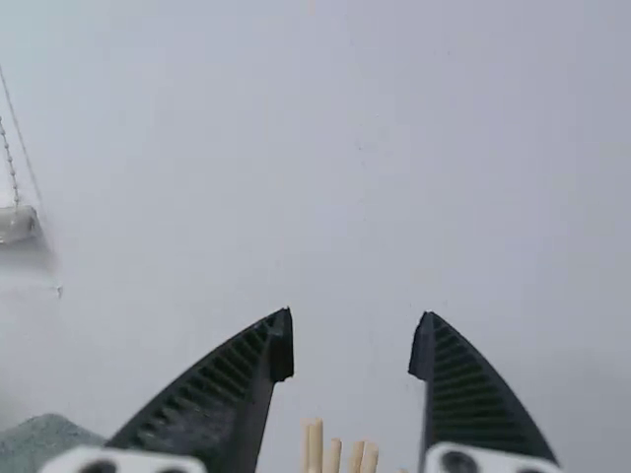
### Estimate the real-world distance between the plain white wall at (394, 148) and the surface at (257, 340).
(A) 20 cm
(B) 30 cm
A

### Compute the depth of the plain white wall at (394, 148) in camera coordinates.
(A) 28 cm
(B) 53 cm
(C) 98 cm
(D) 15 cm
A

### Range to the surface at (493, 323)?
(A) 29 cm
(B) 42 cm
(C) 20 cm
A

### What's the range from the camera to the surface at (541, 84)?
(A) 13 cm
(B) 8 cm
(C) 24 cm
C

### Depth-wise, the surface at (337, 123) or the surface at (163, 325): which comes first?
(A) the surface at (337, 123)
(B) the surface at (163, 325)
A

### Q: distance between the surface at (337, 123) and the surface at (541, 84)?
(A) 37 cm
(B) 21 cm
(C) 12 cm
C

